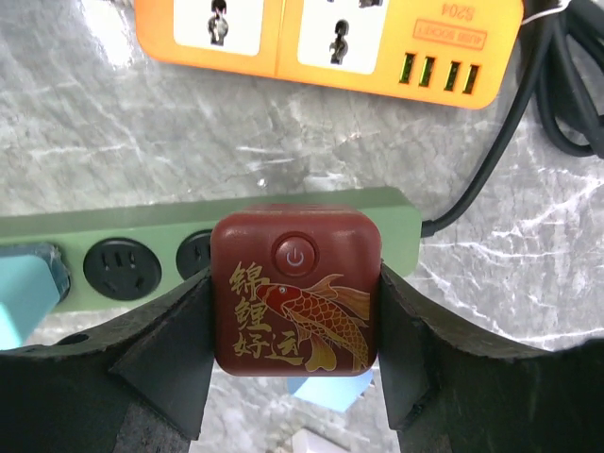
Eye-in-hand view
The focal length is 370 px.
The true width of the plug is 5.5 cm.
The actual distance between the plug at pixel (295, 293) and the green power strip at pixel (142, 226) is close to 9.8 cm.
Measured from the camera, the closer of the plug and the green power strip is the plug.
